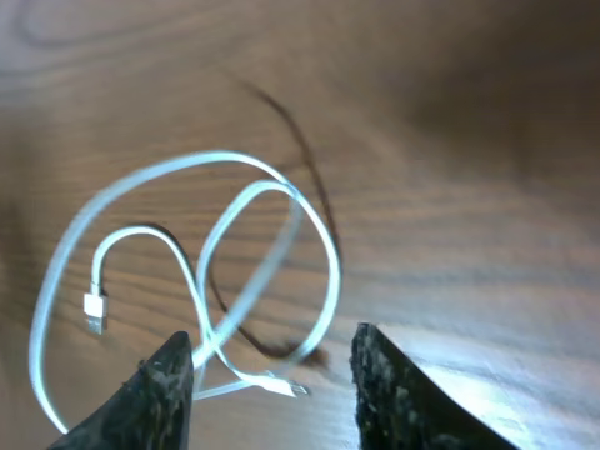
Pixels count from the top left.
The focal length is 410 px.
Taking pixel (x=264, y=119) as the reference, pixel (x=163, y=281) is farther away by 4.1 cm.
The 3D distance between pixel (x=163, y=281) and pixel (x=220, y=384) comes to 6.9 cm.
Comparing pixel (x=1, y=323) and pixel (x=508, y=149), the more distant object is pixel (x=1, y=323).
